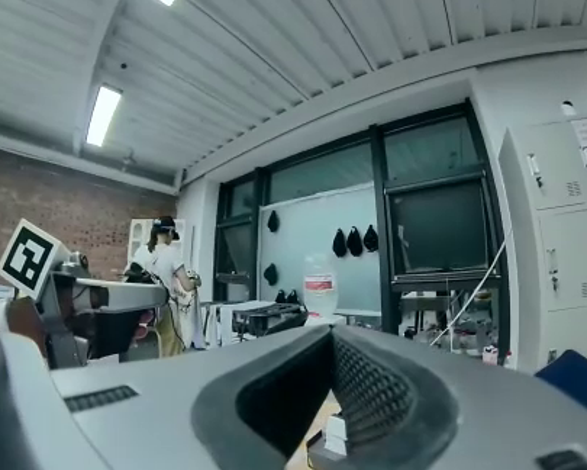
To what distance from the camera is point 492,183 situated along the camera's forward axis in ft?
3.874

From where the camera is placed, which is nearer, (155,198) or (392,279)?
(392,279)

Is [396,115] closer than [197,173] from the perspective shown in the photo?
Yes

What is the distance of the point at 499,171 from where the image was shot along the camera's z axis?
39.85 inches

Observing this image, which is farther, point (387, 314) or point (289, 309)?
point (289, 309)

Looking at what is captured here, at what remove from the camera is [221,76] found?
1.776 meters

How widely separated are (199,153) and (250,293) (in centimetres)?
223.7

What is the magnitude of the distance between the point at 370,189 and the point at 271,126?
1.368 m

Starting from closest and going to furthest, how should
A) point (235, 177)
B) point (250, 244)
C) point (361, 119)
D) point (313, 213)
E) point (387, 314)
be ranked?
1. point (387, 314)
2. point (361, 119)
3. point (313, 213)
4. point (250, 244)
5. point (235, 177)

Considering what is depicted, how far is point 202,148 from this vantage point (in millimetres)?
3127

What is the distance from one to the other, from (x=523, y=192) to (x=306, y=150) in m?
2.249

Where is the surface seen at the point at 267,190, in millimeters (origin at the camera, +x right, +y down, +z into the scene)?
(-372, -611, 3049)

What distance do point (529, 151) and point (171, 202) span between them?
4.879 metres

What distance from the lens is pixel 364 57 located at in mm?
1454

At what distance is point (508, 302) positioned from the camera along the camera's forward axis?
3.522ft

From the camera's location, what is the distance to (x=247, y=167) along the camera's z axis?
121.91 inches

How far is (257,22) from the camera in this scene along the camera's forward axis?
123.3 centimetres

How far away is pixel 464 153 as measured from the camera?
4.807 ft

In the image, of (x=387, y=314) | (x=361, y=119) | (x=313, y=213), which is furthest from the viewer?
(x=313, y=213)

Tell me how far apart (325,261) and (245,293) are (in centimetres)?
181.9

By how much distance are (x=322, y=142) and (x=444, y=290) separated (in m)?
1.961

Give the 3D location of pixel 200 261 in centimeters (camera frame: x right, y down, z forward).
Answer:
(-142.9, 41.5, 335.4)

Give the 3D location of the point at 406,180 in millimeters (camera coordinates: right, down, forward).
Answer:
(951, -463, 1661)
